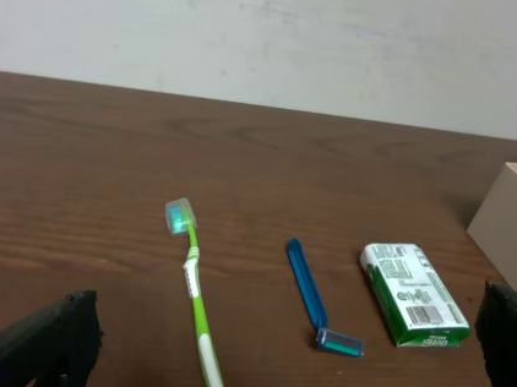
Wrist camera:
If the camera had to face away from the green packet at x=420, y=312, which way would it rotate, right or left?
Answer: left
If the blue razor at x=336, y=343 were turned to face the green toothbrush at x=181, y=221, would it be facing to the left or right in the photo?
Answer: left
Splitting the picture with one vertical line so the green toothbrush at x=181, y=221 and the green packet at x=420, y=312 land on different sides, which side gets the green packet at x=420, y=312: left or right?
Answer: right
